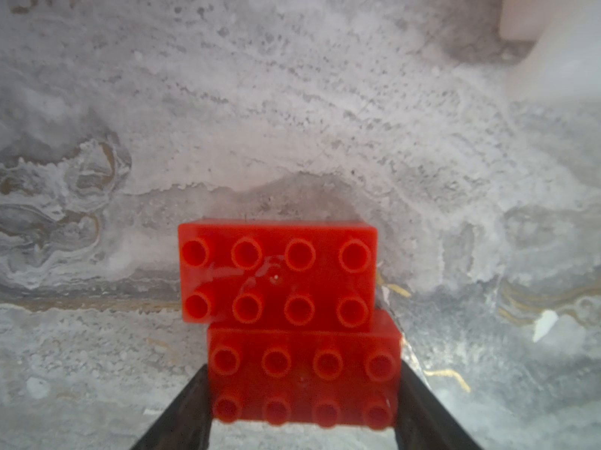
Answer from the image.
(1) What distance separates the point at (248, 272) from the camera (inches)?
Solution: 3.2 inches.
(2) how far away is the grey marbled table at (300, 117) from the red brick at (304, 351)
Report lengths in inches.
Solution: 3.0 inches.
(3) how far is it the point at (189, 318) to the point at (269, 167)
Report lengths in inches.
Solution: 2.2 inches.
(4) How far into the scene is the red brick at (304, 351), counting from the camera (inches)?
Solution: 3.1 inches.
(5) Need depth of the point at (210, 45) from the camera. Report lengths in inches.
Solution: 3.7 inches.
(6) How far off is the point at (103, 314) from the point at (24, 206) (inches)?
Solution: 2.0 inches.
